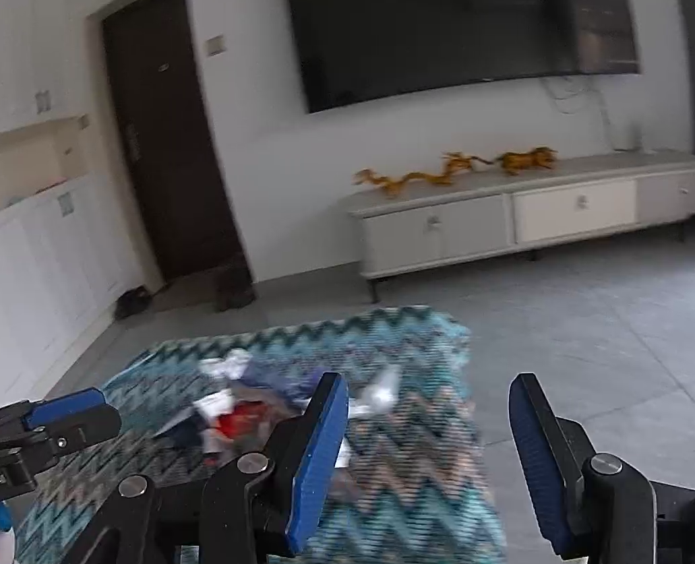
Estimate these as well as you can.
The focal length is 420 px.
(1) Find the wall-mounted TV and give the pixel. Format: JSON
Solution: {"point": [461, 2]}
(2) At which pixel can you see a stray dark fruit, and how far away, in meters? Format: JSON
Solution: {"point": null, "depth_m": null}
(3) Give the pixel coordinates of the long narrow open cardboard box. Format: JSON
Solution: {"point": null}
